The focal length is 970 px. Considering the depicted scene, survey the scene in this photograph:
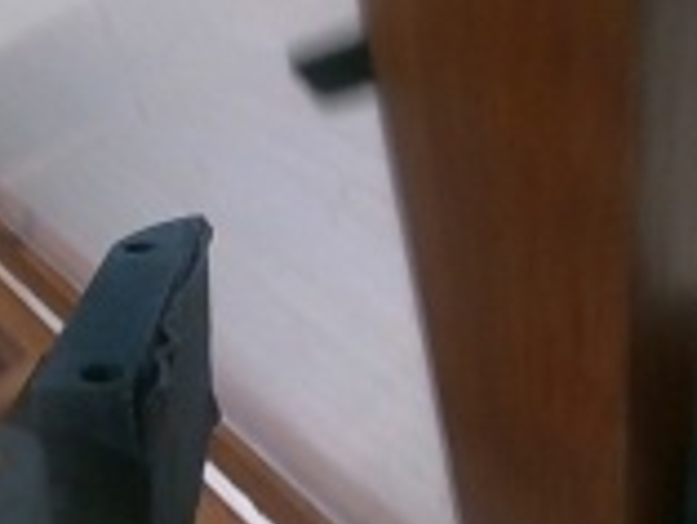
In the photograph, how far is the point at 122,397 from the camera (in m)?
0.07

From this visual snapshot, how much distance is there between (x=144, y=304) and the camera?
0.09m

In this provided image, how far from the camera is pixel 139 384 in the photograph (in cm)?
7.7

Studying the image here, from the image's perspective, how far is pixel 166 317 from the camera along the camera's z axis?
0.280 ft

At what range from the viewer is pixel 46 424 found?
0.241ft
